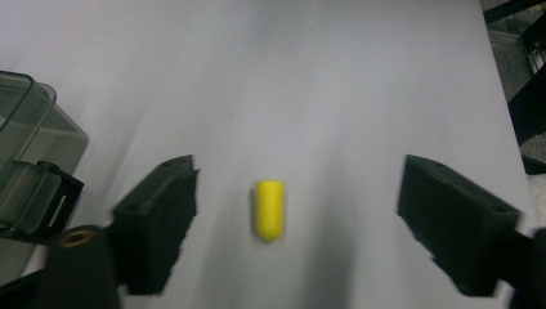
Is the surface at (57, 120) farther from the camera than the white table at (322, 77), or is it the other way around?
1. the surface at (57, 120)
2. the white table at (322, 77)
2

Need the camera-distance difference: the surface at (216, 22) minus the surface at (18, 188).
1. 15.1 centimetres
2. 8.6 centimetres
2

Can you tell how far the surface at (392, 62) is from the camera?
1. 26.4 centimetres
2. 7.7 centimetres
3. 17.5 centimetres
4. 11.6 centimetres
3

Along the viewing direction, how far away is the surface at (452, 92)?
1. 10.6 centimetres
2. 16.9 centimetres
2

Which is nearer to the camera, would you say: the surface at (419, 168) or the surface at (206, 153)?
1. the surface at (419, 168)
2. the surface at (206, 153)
1

